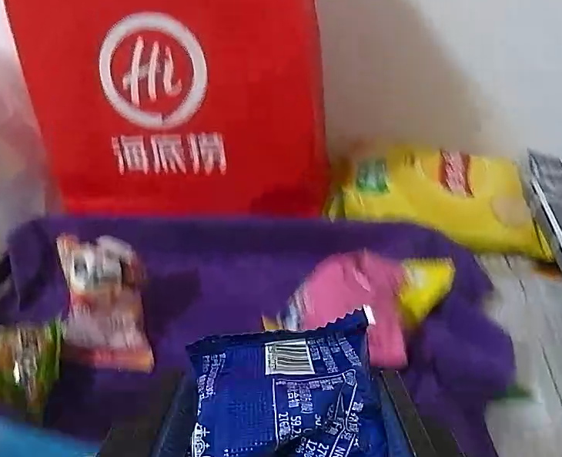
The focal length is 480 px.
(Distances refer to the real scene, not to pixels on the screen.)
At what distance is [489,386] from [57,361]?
257 mm

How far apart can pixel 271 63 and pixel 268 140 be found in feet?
0.18

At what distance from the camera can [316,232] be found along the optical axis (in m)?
0.35

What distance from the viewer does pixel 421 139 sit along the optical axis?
44.2 centimetres

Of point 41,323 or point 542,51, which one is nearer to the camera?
point 41,323

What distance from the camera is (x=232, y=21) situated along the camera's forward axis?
28.3 centimetres

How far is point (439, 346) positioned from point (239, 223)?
182mm

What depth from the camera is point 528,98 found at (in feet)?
1.32

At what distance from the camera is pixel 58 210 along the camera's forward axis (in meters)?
0.43

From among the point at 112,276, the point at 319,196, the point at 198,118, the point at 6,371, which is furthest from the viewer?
the point at 319,196

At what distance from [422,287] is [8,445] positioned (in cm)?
23.1

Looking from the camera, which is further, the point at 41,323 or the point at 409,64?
the point at 409,64

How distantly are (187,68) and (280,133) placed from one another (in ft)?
0.26

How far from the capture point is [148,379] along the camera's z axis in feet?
0.91

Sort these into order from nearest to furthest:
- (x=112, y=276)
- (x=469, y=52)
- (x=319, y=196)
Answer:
(x=112, y=276) → (x=319, y=196) → (x=469, y=52)

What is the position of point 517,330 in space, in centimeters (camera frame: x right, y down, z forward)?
(16.0, 6.7, 28.7)

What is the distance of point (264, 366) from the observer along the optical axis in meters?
0.11

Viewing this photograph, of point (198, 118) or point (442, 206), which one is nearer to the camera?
point (198, 118)

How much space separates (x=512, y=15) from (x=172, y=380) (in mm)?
422

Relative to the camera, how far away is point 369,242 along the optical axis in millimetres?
341

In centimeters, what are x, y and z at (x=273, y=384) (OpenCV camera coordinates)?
(-0.2, 3.7, 10.9)

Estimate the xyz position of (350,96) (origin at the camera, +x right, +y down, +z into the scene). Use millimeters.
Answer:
(65, -124, 431)

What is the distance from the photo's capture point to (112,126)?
0.34m
